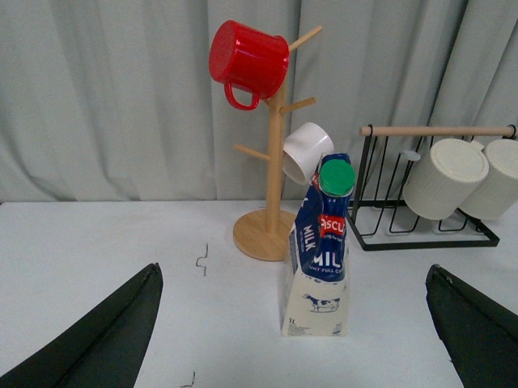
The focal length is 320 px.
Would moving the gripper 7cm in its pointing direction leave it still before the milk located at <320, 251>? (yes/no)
Yes.

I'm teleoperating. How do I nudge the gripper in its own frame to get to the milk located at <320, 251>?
Right by 4.6cm / down by 11.6cm / forward by 15.0cm.

